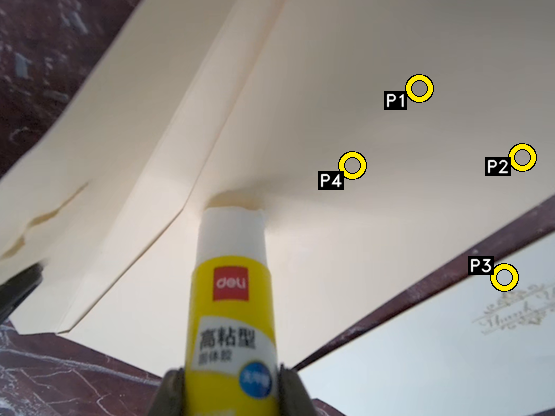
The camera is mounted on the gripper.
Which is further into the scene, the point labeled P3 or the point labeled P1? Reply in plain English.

The point labeled P3, it's more distant.

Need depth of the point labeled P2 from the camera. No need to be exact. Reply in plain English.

12 cm.

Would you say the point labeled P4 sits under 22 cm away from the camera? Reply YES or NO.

YES.

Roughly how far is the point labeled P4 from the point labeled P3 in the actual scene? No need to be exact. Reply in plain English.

About 8 cm.

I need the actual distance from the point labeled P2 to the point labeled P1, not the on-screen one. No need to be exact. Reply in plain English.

Roughly 4 cm in a straight line.

